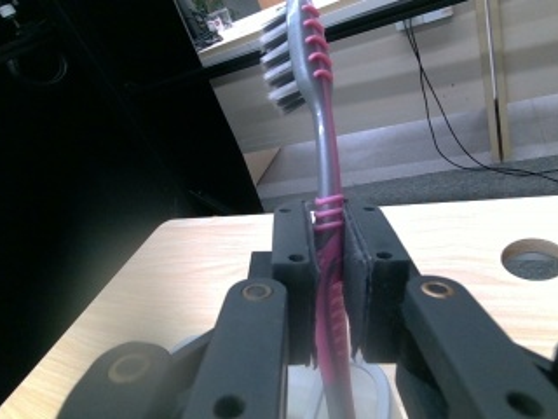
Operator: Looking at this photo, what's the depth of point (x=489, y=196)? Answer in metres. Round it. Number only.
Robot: 1.3
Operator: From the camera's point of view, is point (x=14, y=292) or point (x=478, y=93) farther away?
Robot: point (x=478, y=93)
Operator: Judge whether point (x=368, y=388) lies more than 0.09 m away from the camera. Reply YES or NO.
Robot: YES
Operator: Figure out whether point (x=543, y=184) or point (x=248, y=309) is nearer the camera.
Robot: point (x=248, y=309)
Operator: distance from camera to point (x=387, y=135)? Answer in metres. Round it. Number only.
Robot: 1.9
